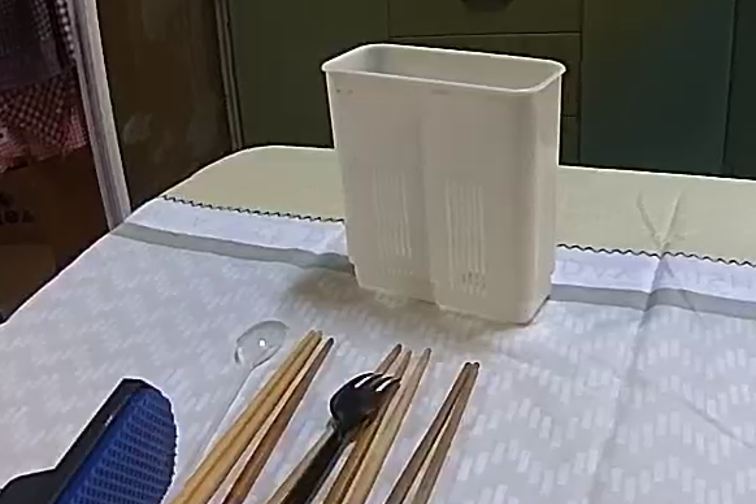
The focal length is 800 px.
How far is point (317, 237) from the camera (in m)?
0.616
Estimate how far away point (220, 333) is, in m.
0.493
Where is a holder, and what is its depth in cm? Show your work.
Location: (447, 209)
Edge pixels: (435, 306), (443, 48)
Size in pixels = sqrt((443 - 435)**2 + (306 - 48)**2) = 258 px
Actual size ~ 16.8 cm
Distance from the camera = focal length * actual size / size in pixels = 800 * 16.8 / 258 = 52.1 cm
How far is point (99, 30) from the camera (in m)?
1.181
